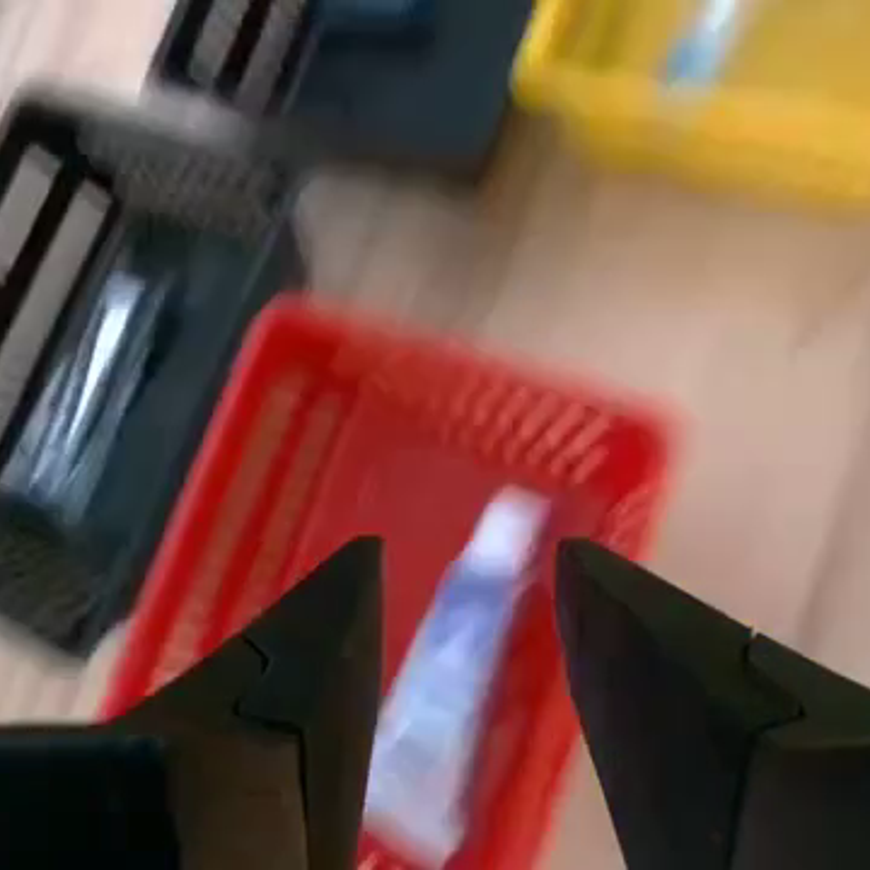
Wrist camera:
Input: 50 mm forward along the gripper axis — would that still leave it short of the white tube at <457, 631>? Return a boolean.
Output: true
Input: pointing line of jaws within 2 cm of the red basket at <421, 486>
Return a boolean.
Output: false
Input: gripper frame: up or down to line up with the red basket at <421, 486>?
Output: down
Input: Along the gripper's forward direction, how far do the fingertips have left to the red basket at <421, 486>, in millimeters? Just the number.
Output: 133
